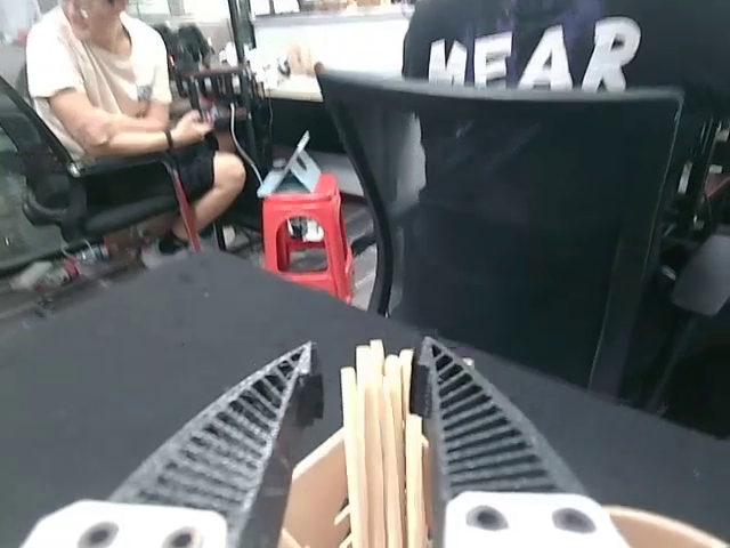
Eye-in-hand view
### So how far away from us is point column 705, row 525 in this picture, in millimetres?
Around 301 mm

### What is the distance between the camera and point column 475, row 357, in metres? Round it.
Around 0.44 m

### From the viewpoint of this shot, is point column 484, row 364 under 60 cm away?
Yes

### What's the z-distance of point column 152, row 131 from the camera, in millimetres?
Around 1434 mm

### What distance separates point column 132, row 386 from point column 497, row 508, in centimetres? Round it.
Around 43 cm

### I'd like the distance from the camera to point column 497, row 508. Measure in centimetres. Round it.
Around 8 cm

